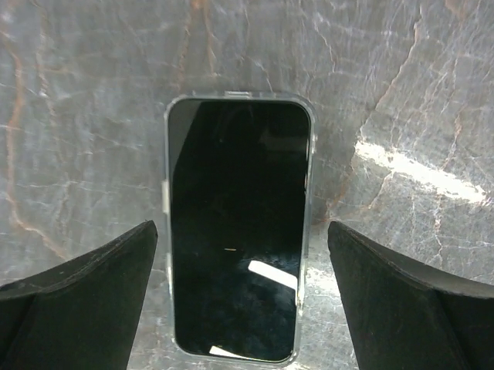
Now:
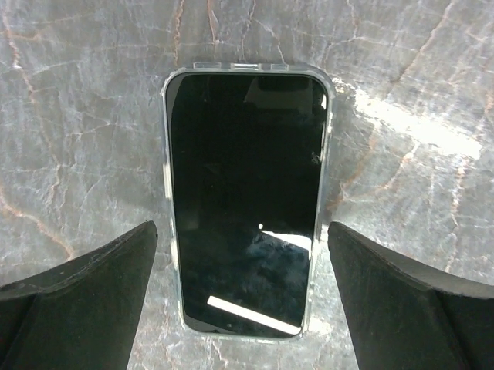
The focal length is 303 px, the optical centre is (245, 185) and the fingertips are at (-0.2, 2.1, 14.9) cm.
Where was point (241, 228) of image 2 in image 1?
[232, 244]
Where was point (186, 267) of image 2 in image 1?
[179, 283]
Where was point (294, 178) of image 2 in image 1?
[282, 196]
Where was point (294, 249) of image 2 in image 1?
[283, 266]
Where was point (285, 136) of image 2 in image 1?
[273, 157]
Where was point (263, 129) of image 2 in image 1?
[253, 151]
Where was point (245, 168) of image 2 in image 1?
[237, 186]
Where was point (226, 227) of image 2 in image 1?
[219, 243]
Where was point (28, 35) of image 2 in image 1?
[56, 68]
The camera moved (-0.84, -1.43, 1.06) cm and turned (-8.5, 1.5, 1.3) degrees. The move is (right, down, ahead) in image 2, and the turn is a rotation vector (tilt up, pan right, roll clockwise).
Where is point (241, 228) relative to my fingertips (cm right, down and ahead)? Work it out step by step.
Match in image 1: (232, 244)
Lens distortion: small
With the camera's turn undone = (232, 244) rotated by (8.5, -1.5, -1.3) degrees = (225, 199)
Parallax in y = 199 − 228 = -29 px
Pixels from centre = 199 − 185 = 14 px
Depth = (focal length × move down − pixels from centre × move ahead) / parallax = (303 × (-1.43) − 14 × 1.06) / (-29) = (-433.29 − 14.84) / (-29) = -448.13 / (-29) = 15.5 cm
Right of the camera = (x − centre x) × depth / focal length = (241 − 245) × 15.5 / 303 = -0.2 cm
Down from the camera = (y − centre y) × depth / focal length = (228 − 185) × 15.5 / 303 = 2.2 cm
From the fingertips = (right, down, depth) − fingertips = (-0.2, 2.2, 15.5) − (-0.2, 2.1, 14.9) = (0.0, 0.1, 0.6) cm
Would closing now pinch that exact spot? yes
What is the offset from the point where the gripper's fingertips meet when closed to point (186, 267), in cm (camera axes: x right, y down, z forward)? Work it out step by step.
Match in image 1: (179, 283)
Lens distortion: small
With the camera's turn undone = (179, 283) rotated by (8.5, -1.5, -1.3) degrees = (175, 237)
Parallax in y = 237 − 267 = -30 px
Pixels from centre = 237 − 185 = 52 px
Depth = (focal length × move down − pixels from centre × move ahead) / parallax = (303 × (-1.43) − 52 × 1.06) / (-30) = (-433.29 − 55.12) / (-30) = -488.41 / (-30) = 16.3 cm
Right of the camera = (x − centre x) × depth / focal length = (186 − 245) × 16.3 / 303 = -3.2 cm
Down from the camera = (y − centre y) × depth / focal length = (267 − 185) × 16.3 / 303 = 4.4 cm
From the fingertips = (right, down, depth) − fingertips = (-3.2, 4.4, 16.3) − (-0.2, 2.1, 14.9) = (-3.0, 2.3, 1.4) cm
Would closing now pinch that exact spot? no
